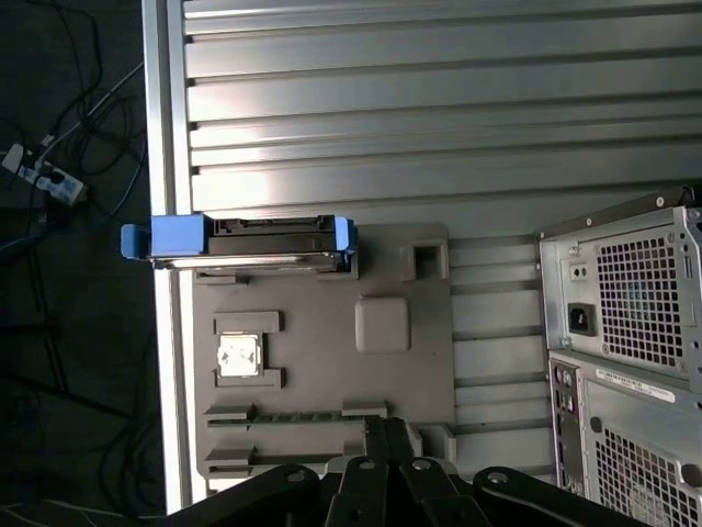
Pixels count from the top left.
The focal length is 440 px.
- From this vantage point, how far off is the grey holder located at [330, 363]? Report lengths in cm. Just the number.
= 36.5
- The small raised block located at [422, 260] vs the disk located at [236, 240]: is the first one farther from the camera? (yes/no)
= Yes
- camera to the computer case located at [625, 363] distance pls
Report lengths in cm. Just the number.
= 28.3
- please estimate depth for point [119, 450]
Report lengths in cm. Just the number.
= 117.1
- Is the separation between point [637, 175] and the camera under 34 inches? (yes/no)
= Yes
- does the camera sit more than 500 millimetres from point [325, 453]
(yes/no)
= No
